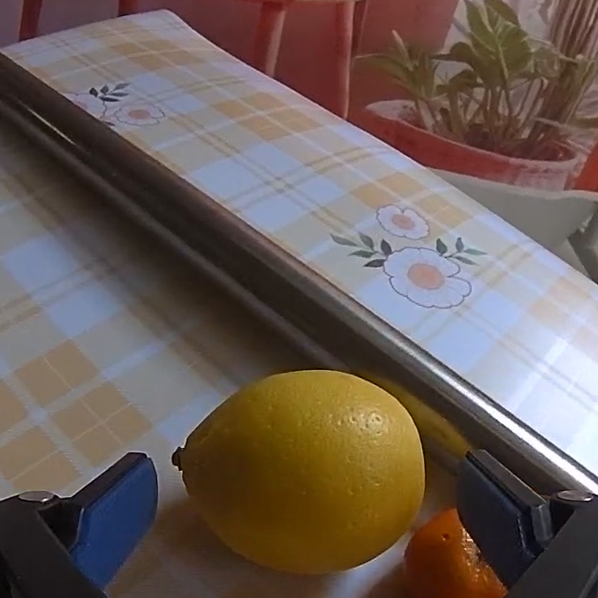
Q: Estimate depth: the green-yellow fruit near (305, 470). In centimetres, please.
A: Looks like 14.5 cm.
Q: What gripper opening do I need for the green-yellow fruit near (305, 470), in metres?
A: About 0.056 m.
